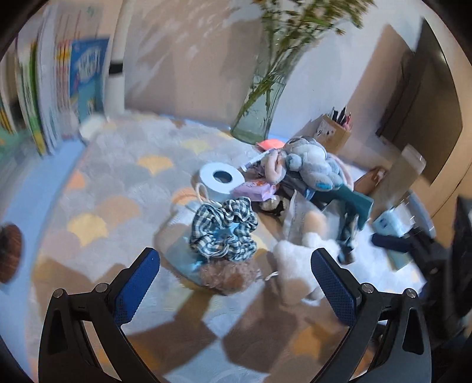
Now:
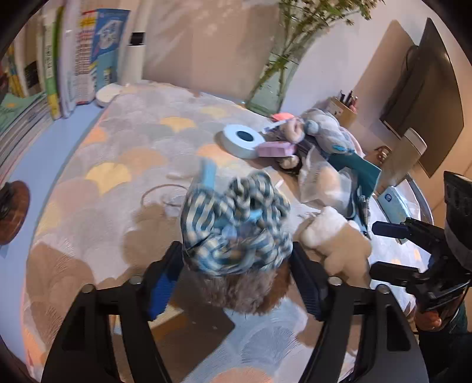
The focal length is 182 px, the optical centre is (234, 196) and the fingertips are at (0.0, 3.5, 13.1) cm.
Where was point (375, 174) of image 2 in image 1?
[366, 205]
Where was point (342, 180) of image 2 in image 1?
[327, 218]
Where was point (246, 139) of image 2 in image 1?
[223, 181]
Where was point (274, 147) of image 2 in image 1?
[251, 191]
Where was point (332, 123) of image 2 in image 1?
[317, 153]
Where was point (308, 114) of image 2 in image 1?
[291, 145]
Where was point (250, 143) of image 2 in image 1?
[227, 185]
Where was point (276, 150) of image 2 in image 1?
[252, 195]
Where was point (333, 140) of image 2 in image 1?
[317, 176]
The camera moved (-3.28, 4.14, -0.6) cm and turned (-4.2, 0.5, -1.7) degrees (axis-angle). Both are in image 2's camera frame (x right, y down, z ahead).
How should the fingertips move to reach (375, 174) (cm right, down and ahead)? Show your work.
Same point in image 1: (366, 205)
Lens distortion: too large to triangulate
Depth ≈ 21.3 cm
Right of the camera ≈ 21.4 cm
Down from the camera ≈ -3.4 cm
Offset = (right, down, depth) - fingertips = (21.4, -3.4, 21.3) - (0.0, 3.5, 13.1) = (21.4, -6.9, 8.2) cm
Between the fingers? no
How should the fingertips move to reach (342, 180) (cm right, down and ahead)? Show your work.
Same point in image 1: (327, 218)
Lens distortion: too large to triangulate
Depth ≈ 22.3 cm
Right of the camera ≈ 15.3 cm
Down from the camera ≈ -2.3 cm
Offset = (right, down, depth) - fingertips = (15.3, -2.3, 22.3) - (0.0, 3.5, 13.1) = (15.3, -5.8, 9.2) cm
Between the fingers? no
